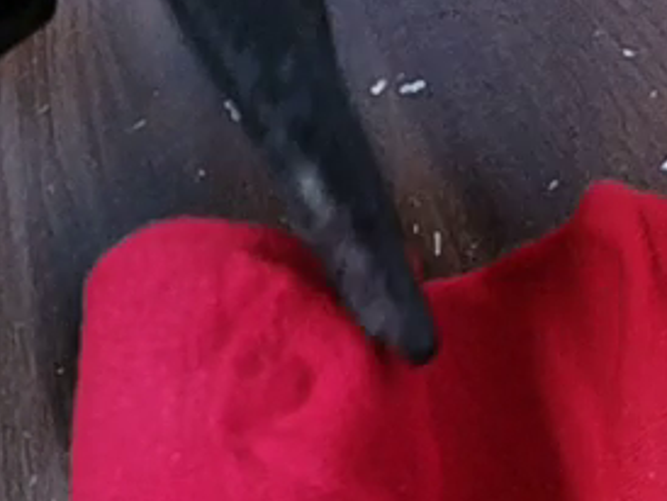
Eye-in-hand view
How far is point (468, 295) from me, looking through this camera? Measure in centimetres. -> 10.1 cm
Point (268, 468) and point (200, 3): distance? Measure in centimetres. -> 4.0 cm
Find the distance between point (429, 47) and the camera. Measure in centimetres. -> 14.4 cm
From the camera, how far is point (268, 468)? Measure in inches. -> 2.8 in
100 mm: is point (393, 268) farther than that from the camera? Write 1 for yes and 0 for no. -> 0
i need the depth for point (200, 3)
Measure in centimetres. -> 6.4 cm
